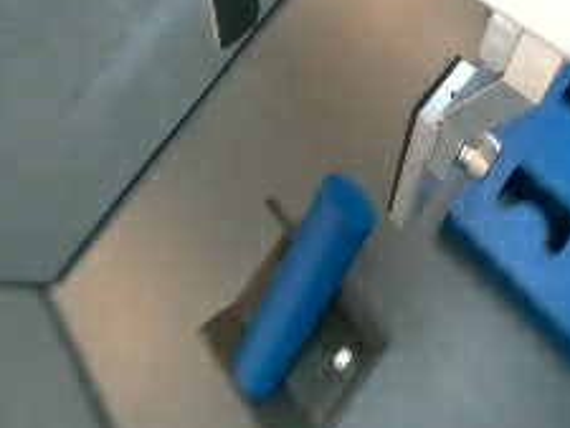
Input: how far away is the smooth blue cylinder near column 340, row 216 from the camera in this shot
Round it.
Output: About 24 centimeters
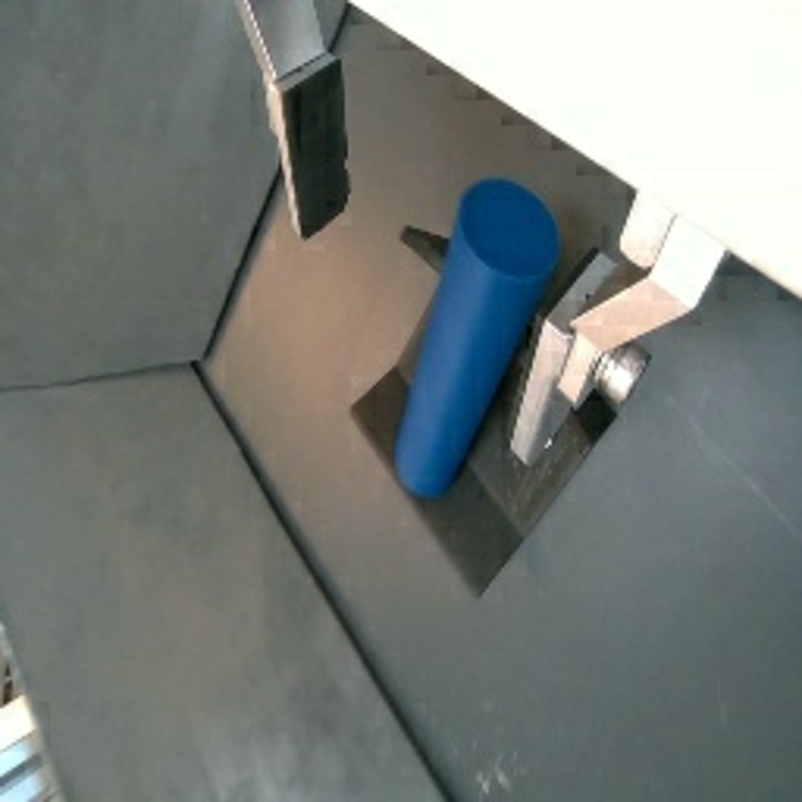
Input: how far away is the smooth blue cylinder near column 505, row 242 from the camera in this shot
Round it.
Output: About 18 centimeters
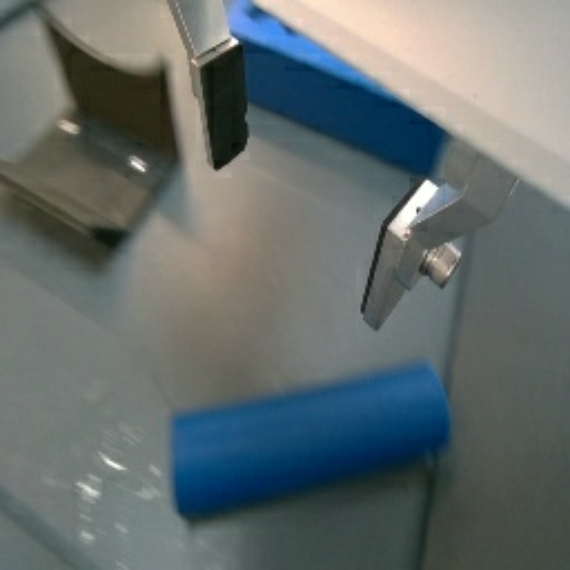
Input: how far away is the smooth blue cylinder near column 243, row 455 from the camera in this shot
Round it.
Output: About 17 centimeters
